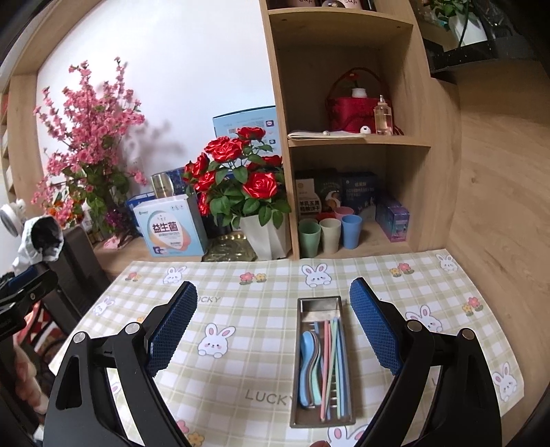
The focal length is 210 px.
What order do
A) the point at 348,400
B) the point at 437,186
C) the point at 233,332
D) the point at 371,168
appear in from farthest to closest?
the point at 371,168, the point at 437,186, the point at 233,332, the point at 348,400

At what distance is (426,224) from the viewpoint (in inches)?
21.21

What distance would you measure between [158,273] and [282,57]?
94.3 cm

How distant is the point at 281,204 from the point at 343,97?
1.668 feet

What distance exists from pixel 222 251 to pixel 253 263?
0.20m

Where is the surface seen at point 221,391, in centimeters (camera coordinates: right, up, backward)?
(-9.2, -30.0, -29.9)

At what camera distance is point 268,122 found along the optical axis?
0.73 m

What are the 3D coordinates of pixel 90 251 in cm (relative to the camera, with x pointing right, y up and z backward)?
(-83.1, -10.6, -71.1)

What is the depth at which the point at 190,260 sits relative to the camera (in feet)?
2.54

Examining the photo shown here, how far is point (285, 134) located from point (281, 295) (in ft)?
1.31

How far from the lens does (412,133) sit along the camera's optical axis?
520 mm

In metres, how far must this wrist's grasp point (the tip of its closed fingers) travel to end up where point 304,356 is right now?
0.29

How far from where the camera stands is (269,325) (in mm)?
438

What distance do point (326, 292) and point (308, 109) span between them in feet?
2.16

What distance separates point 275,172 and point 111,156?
86.6 centimetres

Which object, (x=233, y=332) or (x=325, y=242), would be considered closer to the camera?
(x=233, y=332)

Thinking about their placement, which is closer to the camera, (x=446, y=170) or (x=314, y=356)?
(x=314, y=356)

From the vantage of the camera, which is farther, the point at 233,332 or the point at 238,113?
the point at 238,113

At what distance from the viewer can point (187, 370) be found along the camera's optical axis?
0.34m

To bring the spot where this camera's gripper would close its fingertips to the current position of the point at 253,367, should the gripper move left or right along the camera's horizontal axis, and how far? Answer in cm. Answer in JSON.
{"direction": "left", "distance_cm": 3.5}

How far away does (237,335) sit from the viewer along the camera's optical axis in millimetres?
422

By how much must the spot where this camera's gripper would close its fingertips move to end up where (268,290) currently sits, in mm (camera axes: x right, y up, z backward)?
(-9, -126, -417)

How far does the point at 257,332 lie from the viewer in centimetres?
42.6

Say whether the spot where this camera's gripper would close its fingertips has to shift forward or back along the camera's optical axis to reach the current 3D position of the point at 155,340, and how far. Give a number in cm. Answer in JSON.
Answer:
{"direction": "back", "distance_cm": 6.3}

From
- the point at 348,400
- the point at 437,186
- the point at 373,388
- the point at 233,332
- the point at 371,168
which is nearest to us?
the point at 348,400

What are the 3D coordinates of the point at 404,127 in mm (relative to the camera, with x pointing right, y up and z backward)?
(453, 343, -557)

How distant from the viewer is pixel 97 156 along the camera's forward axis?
0.70 m
